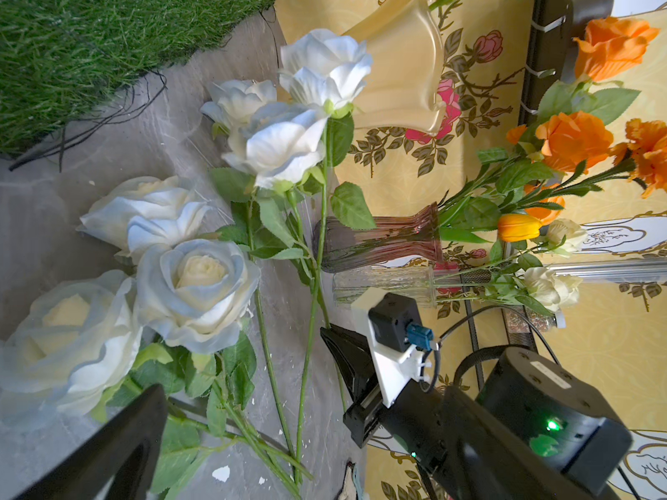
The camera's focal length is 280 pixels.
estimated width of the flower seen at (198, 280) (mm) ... 66
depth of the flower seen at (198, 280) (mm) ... 169
